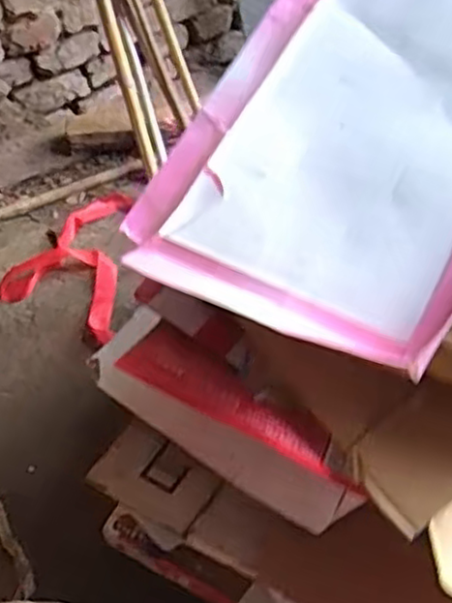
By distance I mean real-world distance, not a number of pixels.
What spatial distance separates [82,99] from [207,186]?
883 millimetres

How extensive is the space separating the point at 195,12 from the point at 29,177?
50.0cm

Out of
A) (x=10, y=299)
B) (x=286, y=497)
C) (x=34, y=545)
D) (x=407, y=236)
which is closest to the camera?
(x=407, y=236)

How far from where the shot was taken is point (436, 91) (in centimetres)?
55.1

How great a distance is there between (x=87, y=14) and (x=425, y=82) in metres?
0.913

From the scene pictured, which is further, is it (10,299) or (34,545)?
(10,299)

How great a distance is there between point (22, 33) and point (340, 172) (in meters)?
0.911

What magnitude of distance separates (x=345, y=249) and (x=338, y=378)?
0.386ft

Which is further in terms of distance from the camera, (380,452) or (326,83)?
(326,83)

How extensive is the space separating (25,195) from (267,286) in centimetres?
85.6

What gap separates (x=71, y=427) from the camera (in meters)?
0.929

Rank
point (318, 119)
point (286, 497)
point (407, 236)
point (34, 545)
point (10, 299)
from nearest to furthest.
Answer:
point (407, 236)
point (318, 119)
point (286, 497)
point (34, 545)
point (10, 299)

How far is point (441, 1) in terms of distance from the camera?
58.7cm

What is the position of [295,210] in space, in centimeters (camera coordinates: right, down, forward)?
(5.6, -7.3, 55.3)

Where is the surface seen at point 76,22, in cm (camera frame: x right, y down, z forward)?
(-27.3, -51.6, 129.9)

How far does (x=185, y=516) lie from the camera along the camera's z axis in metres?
0.703

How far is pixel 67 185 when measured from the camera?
126.3 centimetres

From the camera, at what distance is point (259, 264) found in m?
0.536

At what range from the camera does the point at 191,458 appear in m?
0.731

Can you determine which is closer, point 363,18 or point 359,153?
point 359,153

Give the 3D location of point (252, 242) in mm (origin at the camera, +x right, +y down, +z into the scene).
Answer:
(21, -47, 548)

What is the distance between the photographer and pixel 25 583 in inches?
31.42

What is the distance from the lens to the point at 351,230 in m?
0.531
